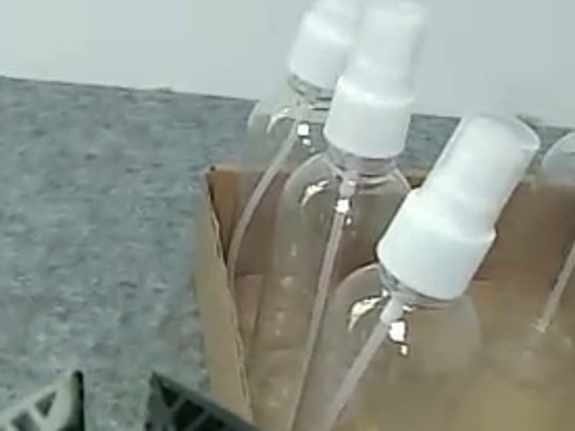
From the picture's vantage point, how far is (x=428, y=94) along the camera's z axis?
65.8 centimetres

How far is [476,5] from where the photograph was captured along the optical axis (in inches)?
24.18

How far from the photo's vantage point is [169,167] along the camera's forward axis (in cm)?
52.7

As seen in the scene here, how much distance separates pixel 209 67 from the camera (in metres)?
0.621

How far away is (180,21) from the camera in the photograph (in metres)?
0.598

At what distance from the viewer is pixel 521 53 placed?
0.641m

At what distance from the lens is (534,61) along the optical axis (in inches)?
25.52

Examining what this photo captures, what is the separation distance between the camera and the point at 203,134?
0.556m

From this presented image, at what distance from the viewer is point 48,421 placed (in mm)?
115
